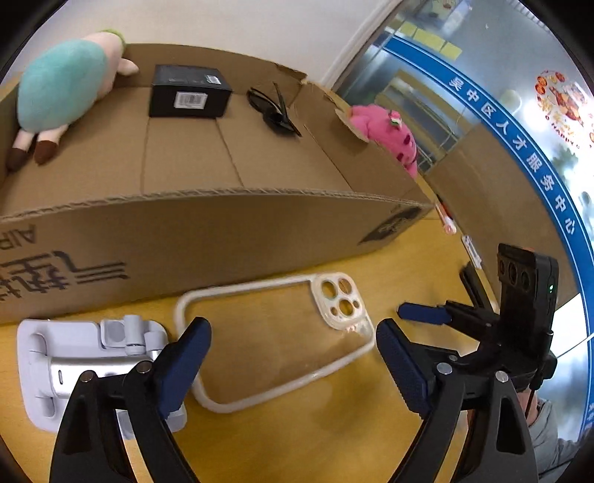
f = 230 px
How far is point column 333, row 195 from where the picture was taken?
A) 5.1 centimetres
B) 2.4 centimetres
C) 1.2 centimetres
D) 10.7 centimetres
D) 10.7 centimetres
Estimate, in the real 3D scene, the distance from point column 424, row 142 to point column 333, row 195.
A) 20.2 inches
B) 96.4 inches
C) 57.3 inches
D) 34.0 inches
D) 34.0 inches
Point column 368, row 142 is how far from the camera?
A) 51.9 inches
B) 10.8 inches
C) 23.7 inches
B) 10.8 inches
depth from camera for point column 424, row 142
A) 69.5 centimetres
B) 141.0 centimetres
A) 69.5 centimetres
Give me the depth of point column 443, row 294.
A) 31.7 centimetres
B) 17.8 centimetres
A) 31.7 centimetres
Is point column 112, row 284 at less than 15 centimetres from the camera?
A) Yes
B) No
A) Yes
